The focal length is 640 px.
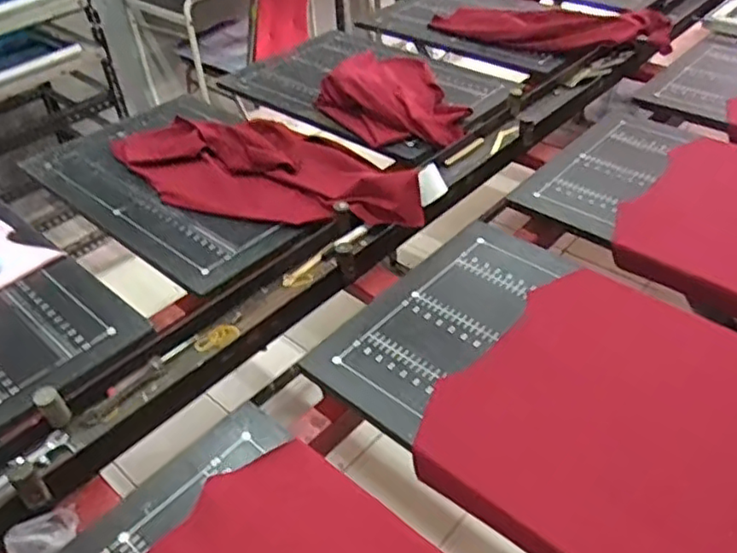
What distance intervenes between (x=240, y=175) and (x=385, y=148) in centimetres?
30.6

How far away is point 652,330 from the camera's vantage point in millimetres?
889

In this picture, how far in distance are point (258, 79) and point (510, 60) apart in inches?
25.39

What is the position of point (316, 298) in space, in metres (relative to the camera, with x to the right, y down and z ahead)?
(-0.073, 0.031, 0.910)

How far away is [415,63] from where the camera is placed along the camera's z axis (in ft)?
5.17

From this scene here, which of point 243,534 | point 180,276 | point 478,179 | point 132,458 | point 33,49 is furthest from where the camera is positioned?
point 33,49

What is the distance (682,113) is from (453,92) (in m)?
0.50

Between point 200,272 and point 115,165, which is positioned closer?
point 200,272

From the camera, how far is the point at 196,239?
1.06 meters

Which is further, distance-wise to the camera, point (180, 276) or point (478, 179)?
point (478, 179)

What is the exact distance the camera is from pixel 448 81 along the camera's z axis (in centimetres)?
154.1

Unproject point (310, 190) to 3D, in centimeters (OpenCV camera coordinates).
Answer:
(-10.6, -15.5, 115.8)

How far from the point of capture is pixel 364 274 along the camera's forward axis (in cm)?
98.3

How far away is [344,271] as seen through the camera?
94.1cm

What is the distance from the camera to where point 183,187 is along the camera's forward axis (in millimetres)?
1173

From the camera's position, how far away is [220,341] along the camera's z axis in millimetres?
877

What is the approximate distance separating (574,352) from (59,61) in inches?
65.71

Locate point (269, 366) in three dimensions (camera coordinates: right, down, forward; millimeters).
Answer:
(-322, 292, 2079)

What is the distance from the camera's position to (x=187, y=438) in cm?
192.0

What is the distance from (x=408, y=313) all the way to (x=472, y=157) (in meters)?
0.45

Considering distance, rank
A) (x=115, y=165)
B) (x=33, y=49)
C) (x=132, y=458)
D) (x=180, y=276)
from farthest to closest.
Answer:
1. (x=33, y=49)
2. (x=132, y=458)
3. (x=115, y=165)
4. (x=180, y=276)

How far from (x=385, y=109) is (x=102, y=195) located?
582 millimetres

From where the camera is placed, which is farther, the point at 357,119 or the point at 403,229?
the point at 357,119
